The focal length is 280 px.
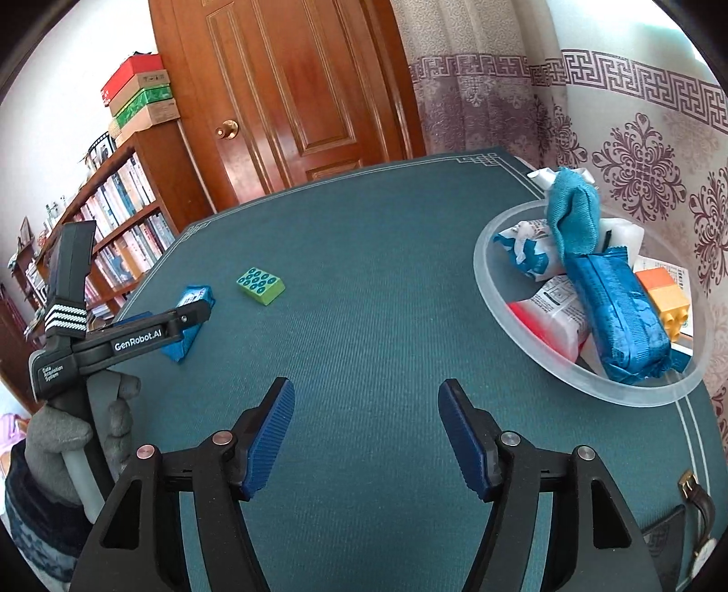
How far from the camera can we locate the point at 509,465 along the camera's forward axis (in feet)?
0.205

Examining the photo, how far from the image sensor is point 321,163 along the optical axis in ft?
2.756

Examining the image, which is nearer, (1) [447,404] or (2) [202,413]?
(1) [447,404]

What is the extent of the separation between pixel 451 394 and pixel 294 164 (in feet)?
3.098

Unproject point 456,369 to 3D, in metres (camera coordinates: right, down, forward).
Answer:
(0.059, 0.040, 0.173)

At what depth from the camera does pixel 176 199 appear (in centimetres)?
74.6

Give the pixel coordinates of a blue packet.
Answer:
(623, 318)

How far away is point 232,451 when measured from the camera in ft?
0.225

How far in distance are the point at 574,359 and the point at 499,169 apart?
0.378m

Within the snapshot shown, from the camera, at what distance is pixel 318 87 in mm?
660

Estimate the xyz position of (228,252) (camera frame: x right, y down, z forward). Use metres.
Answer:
(-0.217, -0.087, 0.400)

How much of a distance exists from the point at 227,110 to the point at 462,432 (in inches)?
41.73

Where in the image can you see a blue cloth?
[573, 218]

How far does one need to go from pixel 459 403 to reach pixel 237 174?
1.045 m

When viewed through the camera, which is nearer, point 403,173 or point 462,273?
point 462,273

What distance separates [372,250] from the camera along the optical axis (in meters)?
0.295

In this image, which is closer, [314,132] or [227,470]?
[227,470]

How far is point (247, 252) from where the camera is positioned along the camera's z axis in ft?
1.240

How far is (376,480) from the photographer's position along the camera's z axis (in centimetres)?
13.4

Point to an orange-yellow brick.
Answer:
(666, 299)
